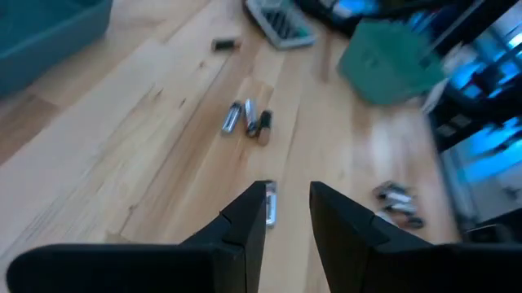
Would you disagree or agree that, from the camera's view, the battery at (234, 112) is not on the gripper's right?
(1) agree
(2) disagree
1
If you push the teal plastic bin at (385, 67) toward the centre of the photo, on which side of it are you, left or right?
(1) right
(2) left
1
